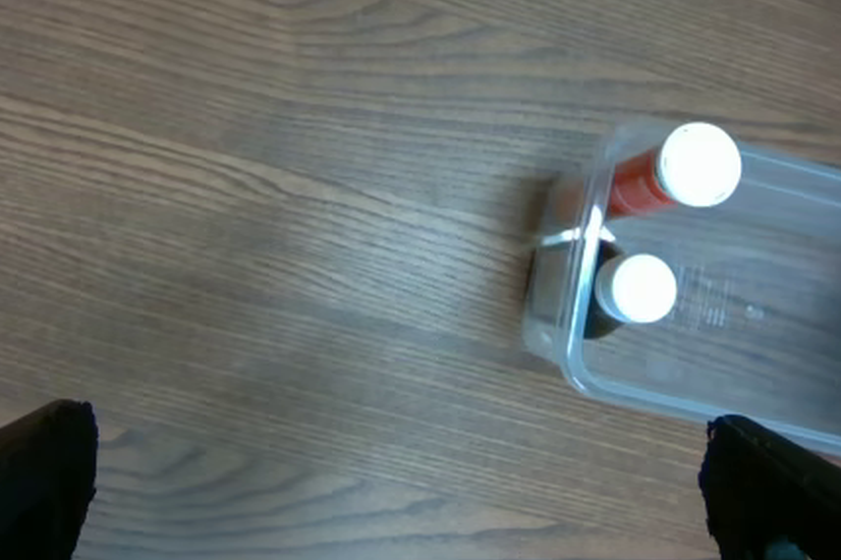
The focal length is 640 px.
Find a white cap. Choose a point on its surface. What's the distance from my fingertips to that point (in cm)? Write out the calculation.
Where the fingertips would meet: at (390, 439), depth ≈ 9.5 cm
White cap: at (698, 160), depth ≈ 25.7 cm
Forward = object depth - fingertip depth = 25.7 - 9.5 = 16.2 cm
Right of the fingertips ≈ 12.3 cm
Down from the fingertips ≈ -5.5 cm
Distance = √(forward² + right² + down²) = √(16.2² + 12.3² + (-5.5)²) = 21.1 cm
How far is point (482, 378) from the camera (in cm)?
37.7
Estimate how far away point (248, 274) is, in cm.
36.5
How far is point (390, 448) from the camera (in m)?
0.365
